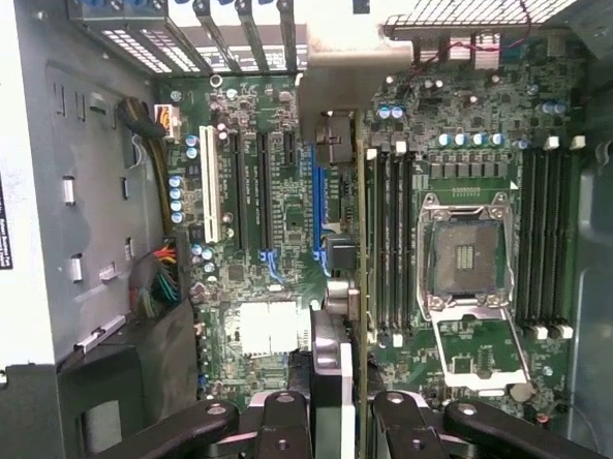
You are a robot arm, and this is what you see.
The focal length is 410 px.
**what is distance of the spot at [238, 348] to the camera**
Looks like 329 millimetres.

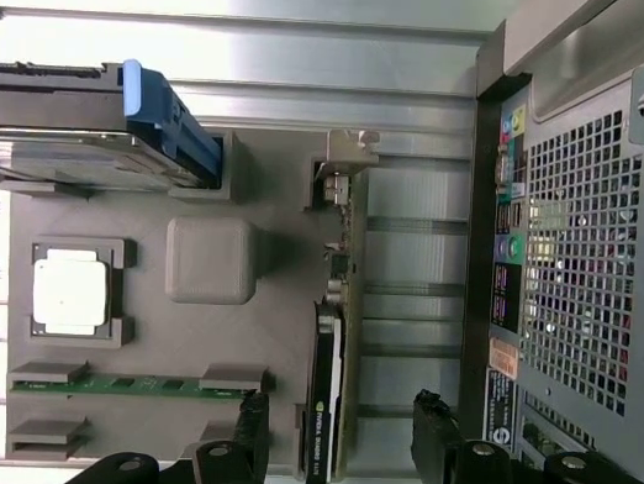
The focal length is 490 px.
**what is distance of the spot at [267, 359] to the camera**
Looks like 301 millimetres.

